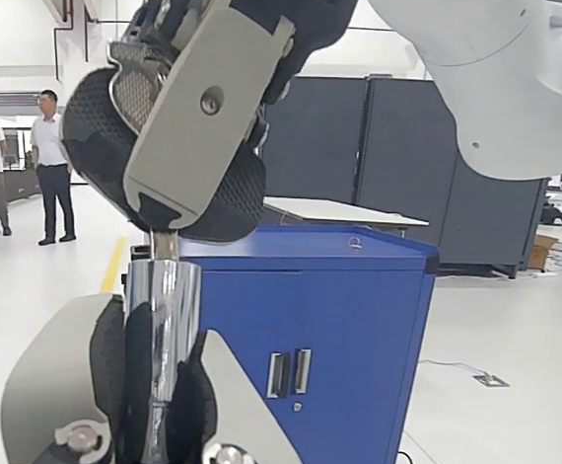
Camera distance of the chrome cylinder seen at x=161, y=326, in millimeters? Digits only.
107

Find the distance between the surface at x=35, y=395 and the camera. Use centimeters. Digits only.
7.9

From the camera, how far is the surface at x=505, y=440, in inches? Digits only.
77.5

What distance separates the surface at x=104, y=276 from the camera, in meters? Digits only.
3.802

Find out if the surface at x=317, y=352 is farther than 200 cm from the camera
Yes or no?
No.

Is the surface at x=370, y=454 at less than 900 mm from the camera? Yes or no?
No.

